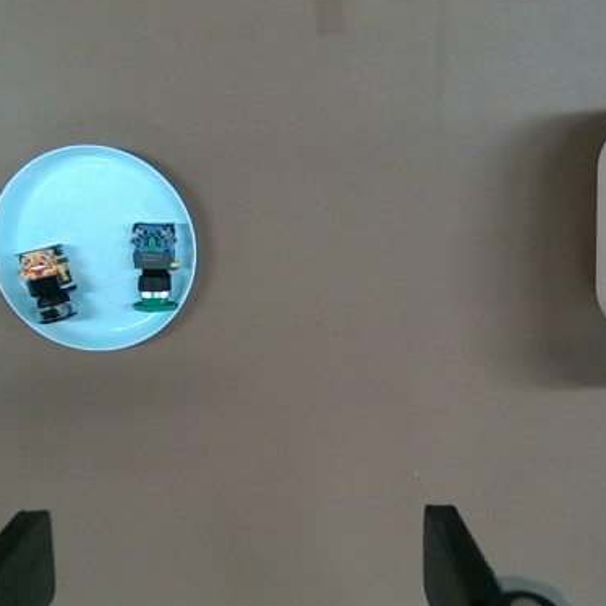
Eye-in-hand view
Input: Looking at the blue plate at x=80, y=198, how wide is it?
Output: About 18.5cm
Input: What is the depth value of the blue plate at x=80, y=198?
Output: About 56.2cm
